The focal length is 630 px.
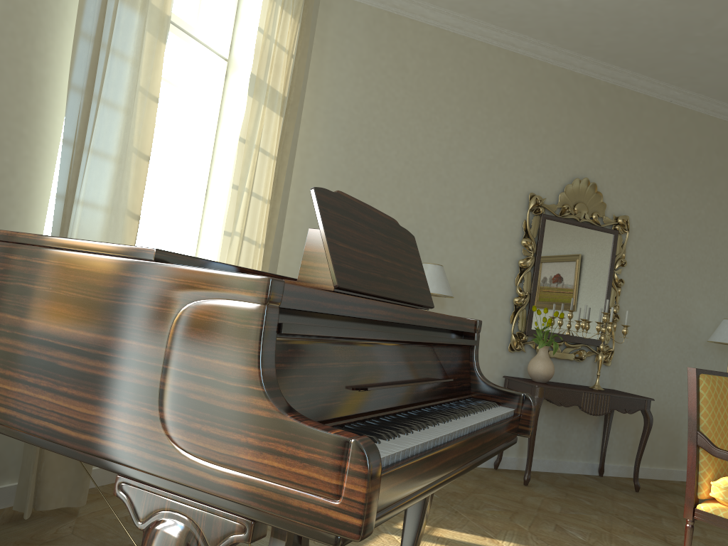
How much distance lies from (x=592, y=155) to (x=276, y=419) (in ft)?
17.0

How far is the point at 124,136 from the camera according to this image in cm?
299

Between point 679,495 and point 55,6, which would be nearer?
point 55,6

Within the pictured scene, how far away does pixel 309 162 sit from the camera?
475 cm

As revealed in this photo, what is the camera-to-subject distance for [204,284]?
1.20 metres

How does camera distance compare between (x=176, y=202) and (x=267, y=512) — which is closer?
(x=267, y=512)

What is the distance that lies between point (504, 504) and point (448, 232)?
2106 mm

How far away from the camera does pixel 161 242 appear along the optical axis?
401cm

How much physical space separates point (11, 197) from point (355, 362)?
6.64 ft

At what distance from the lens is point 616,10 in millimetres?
4660

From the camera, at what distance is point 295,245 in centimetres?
471

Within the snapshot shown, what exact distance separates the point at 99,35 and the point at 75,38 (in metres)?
0.10

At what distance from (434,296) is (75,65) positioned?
9.85 feet

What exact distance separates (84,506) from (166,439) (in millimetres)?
2220

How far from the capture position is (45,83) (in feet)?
9.30

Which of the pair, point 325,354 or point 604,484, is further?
point 604,484

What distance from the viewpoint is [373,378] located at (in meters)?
1.61

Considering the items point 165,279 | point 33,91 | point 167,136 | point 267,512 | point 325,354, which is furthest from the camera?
point 167,136

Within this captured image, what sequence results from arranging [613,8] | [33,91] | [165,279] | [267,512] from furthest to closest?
[613,8] → [33,91] → [165,279] → [267,512]

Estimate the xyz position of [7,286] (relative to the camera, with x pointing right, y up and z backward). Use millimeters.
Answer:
(-814, -30, -1439)

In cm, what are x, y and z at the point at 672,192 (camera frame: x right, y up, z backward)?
(290, 76, -592)

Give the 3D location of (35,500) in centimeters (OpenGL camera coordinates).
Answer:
(-147, -102, -283)

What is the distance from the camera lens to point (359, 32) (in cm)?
489
